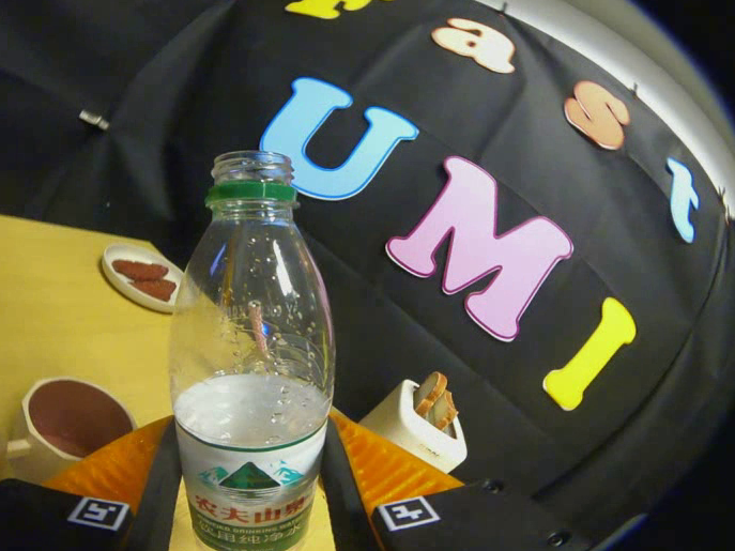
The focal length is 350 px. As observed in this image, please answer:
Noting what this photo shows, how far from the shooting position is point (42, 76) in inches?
17.50

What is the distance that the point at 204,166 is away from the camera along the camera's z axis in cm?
73.7

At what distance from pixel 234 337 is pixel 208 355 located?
0.43 inches

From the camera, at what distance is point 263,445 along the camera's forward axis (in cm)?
9.3

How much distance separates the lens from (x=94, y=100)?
0.63 m

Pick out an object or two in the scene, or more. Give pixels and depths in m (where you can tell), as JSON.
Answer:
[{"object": "small oval dish", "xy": [141, 275], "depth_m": 0.546}, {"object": "cup", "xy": [64, 425]}, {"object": "bottle", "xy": [253, 361], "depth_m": 0.095}, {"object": "white holder", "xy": [418, 419], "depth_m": 0.360}]

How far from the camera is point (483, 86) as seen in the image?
0.70 m

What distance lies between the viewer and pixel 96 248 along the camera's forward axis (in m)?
0.56

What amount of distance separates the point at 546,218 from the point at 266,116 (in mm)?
679

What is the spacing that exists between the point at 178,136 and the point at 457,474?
1.17m

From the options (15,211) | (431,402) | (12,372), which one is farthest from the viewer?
(15,211)

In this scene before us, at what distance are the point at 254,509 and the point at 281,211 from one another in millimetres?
120

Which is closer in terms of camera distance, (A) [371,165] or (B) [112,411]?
(B) [112,411]

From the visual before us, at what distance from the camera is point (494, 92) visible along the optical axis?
0.70 meters

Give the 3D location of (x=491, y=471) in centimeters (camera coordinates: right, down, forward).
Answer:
(32.5, 48.6, 64.3)

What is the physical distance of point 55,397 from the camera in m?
0.15

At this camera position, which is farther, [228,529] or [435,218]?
[435,218]

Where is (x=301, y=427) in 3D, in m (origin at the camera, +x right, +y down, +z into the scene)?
(-0.018, 0.056, 0.101)
